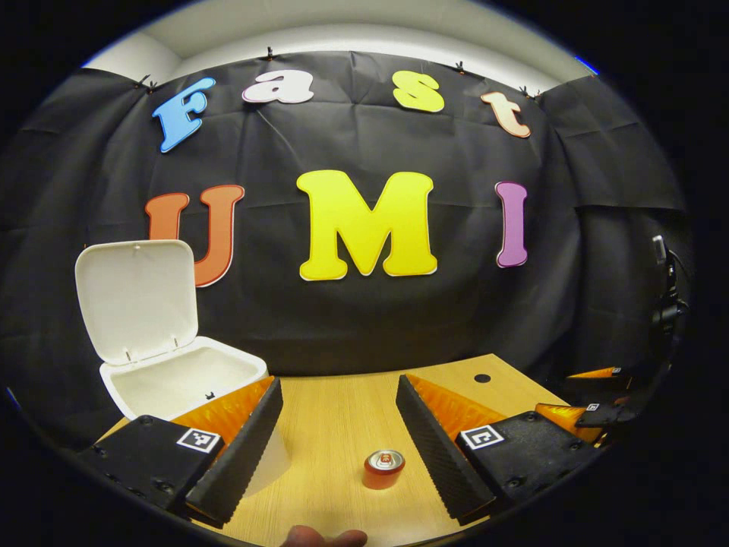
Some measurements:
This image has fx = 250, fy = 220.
Could you check if point [229, 140] is closer to the camera than 0.24 m? Return a boolean.
False

Say how far point [229, 140] is from point [380, 450]. I need it in metres. Answer in a sentence.
From point [229, 140] to point [380, 450] it is 0.870 m.

Q: distance between the white bin at [181, 380] and the wooden tabletop at [345, 425] (metres)? Reply in plain English.
Straight-line distance, the white bin at [181, 380] to the wooden tabletop at [345, 425]: 0.361 m.

Is point [380, 450] or the white bin at [181, 380] the nearer one? Answer in a sentence.
Between the white bin at [181, 380] and point [380, 450], the nearer to the camera turns out to be the white bin at [181, 380].

Range to the wooden tabletop at [345, 425] (metres)? Answer in a sentence.
The distance from the camera to the wooden tabletop at [345, 425] comes out to 0.440 m.

From where this photo was taken, how far away is point [266, 258] (metres)? Answer in a sentence.
The distance from the camera to point [266, 258] is 0.544 m.

I need to know if point [197, 124] is closer than 0.3 m to the camera. Return a boolean.
False

